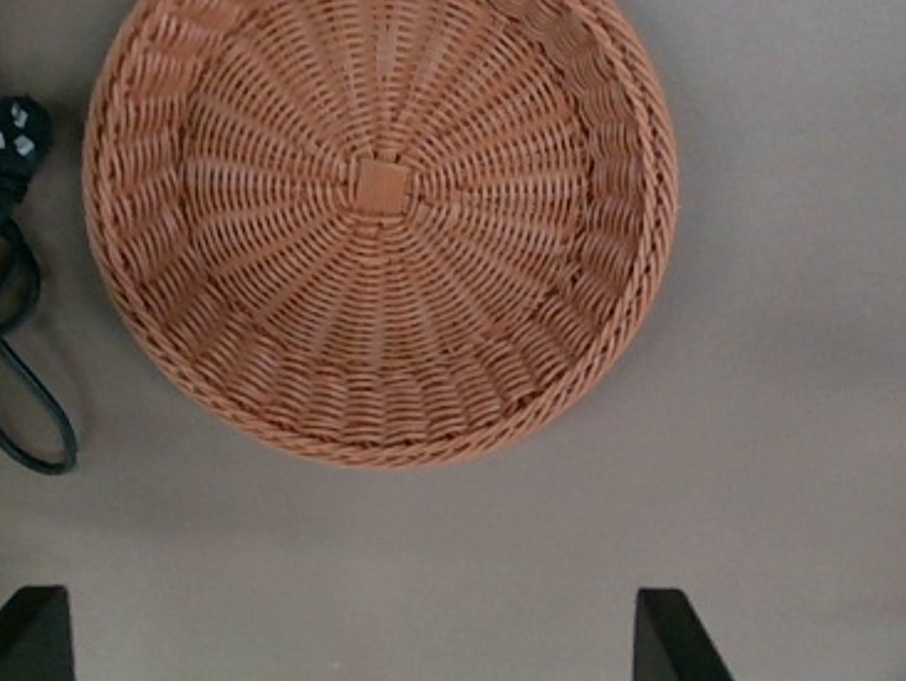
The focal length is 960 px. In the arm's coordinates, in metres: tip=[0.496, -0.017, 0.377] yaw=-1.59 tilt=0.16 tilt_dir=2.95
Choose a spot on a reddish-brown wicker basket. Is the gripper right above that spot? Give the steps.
Reddish-brown wicker basket: pixel (377, 177)
Spot straight below the gripper: (424, 177)
Gap right in the picture ≈ -0.024 m
Gap up in the picture ≈ 0.000 m
Picture right, in the arm's axes = (cos(yaw), sin(yaw)) = (cos(-1.59), sin(-1.59)) = (-0.019, -1.000)
Picture up, in the arm's axes = (-sin(yaw), cos(yaw)) = (1.000, -0.019)
Move = gap right · picture right + gap up · picture up = -0.024 · (-0.019, -1.000) + 0.000 · (1.000, -0.019) = (0.000, 0.024) m
New position = tip + move = (0.496, -0.017) + (0.000, 0.024) = (0.496, 0.007) m
Length of the move = √(0.000² + 0.024²) = 0.024 m
Lined up (within 0.02 m)? 0.024 ≥ 0.02, so no
